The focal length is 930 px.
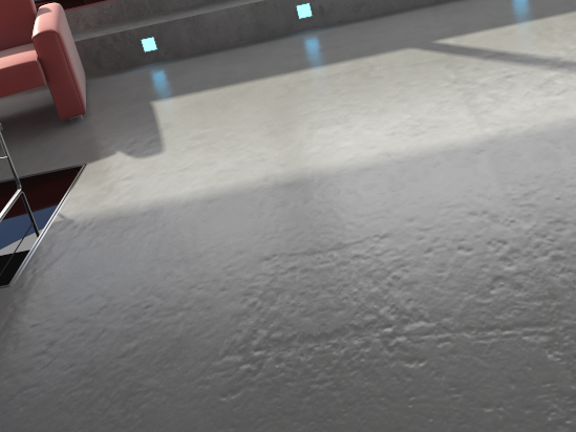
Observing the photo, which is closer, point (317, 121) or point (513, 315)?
point (513, 315)

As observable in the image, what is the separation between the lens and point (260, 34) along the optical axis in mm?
7258

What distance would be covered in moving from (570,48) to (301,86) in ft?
5.57

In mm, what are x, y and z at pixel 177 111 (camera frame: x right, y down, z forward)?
(-726, -690, 6130)

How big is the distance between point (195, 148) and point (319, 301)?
6.78 ft

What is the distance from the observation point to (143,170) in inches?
209

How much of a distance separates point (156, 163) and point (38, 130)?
1.51 metres

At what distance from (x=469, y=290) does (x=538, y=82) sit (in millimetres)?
2077

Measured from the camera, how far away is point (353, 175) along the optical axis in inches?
180

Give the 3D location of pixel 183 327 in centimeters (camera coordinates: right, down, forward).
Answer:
(-41, 43, 369)

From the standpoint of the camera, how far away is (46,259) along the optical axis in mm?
4557

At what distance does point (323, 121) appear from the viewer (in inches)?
210

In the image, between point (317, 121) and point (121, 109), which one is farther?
point (121, 109)

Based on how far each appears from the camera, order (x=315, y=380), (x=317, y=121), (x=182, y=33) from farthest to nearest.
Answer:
(x=182, y=33) > (x=317, y=121) > (x=315, y=380)

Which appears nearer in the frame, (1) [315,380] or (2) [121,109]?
(1) [315,380]

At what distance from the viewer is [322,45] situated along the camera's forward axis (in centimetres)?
672

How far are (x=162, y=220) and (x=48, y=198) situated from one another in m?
0.97

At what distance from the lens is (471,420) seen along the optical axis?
2815mm

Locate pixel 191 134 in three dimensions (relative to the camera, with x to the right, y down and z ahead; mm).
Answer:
(-587, -496, 5663)

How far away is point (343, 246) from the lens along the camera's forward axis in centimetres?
395

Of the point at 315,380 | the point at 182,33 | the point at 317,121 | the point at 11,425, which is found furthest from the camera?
the point at 182,33

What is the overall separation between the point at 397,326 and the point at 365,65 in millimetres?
3062

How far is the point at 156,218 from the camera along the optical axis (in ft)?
15.3
